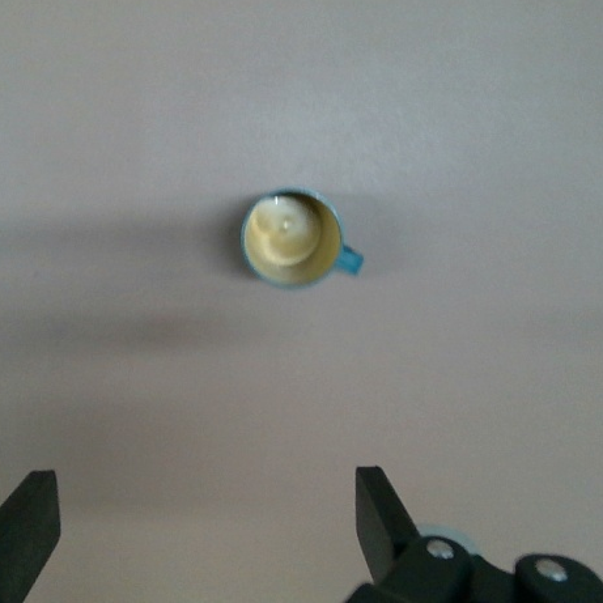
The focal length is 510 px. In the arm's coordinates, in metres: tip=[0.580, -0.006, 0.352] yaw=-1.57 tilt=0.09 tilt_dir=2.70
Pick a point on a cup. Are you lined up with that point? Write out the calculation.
Cup: at (293, 243)
Going straight down, the gripper lands at: (242, 281)
Error right in the picture ≈ 0.051 m
Error up in the picture ≈ 0.037 m
Picture right, in the arm's axes = (cos(yaw), sin(yaw)) = (cos(-1.57), sin(-1.57)) = (0.001, -1.000)
Picture up, in the arm's axes = (-sin(yaw), cos(yaw)) = (1.000, 0.001)
Move = error right × picture right + error up × picture up = 0.051 × (0.001, -1.000) + 0.037 × (1.000, 0.001) = (0.037, -0.051) m
Target = tip + move = (0.580, -0.006) + (0.037, -0.051) = (0.617, -0.057) m
Distance to move = √(0.037² + (-0.051)²) = 0.063 m
Lined up (within 0.02 m)? 0.063 ≥ 0.02, so no
